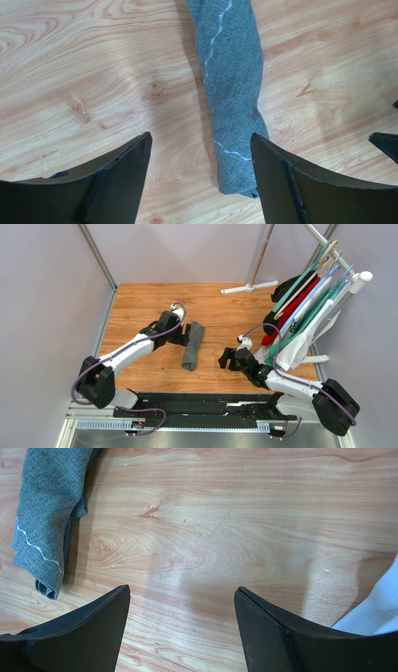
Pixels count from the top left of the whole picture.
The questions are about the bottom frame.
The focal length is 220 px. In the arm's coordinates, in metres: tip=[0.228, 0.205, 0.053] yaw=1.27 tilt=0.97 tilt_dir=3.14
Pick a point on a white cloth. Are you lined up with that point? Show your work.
White cloth: pixel (371, 613)
Spot straight below the gripper: (200, 588)
Gap right in the picture ≈ 0.114 m
Gap up in the picture ≈ -0.013 m
Picture right, in the arm's axes = (cos(yaw), sin(yaw)) = (cos(1.27), sin(1.27)) = (0.296, 0.955)
Picture up, in the arm's axes = (-sin(yaw), cos(yaw)) = (-0.955, 0.296)
Move = gap right * picture right + gap up * picture up = 0.114 * (0.296, 0.955) + (-0.013) * (-0.955, 0.296) = (0.046, 0.105) m
Target = tip + move = (0.228, 0.205) + (0.046, 0.105) = (0.274, 0.310) m
Distance to move = sqrt(0.046^2 + 0.105^2) = 0.115 m
Lined up (within 0.02 m)? 0.115 >= 0.02, so no
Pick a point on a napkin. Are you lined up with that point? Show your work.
Napkin: pixel (46, 513)
Spot straight below the gripper: (200, 588)
Gap right in the picture ≈ -0.142 m
Gap up in the picture ≈ 0.072 m
Picture right, in the arm's axes = (cos(yaw), sin(yaw)) = (cos(1.27), sin(1.27)) = (0.296, 0.955)
Picture up, in the arm's axes = (-sin(yaw), cos(yaw)) = (-0.955, 0.296)
Move = gap right * picture right + gap up * picture up = -0.142 * (0.296, 0.955) + 0.072 * (-0.955, 0.296) = (-0.111, -0.114) m
Target = tip + move = (0.228, 0.205) + (-0.111, -0.114) = (0.117, 0.091) m
Distance to move = sqrt((-0.111)^2 + (-0.114)^2) = 0.159 m
Lined up (within 0.02 m)? 0.159 >= 0.02, so no
